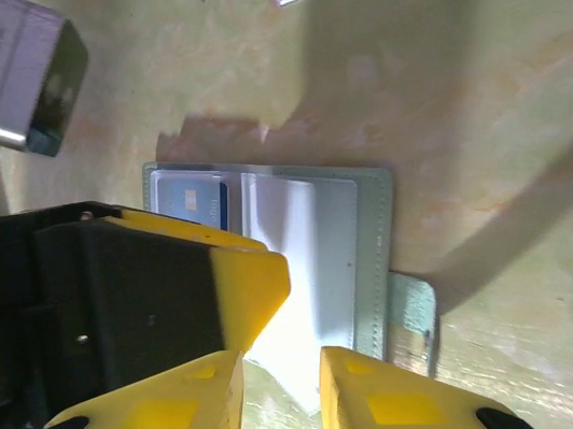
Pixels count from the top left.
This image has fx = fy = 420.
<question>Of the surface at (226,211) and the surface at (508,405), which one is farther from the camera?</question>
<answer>surface at (226,211)</answer>
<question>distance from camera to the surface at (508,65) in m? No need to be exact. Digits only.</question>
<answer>0.14</answer>
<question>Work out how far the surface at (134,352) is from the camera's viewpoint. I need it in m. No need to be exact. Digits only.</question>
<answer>0.11</answer>
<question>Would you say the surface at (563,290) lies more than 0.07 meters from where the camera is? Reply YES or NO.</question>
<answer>YES</answer>
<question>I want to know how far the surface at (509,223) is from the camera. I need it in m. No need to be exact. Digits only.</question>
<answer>0.15</answer>
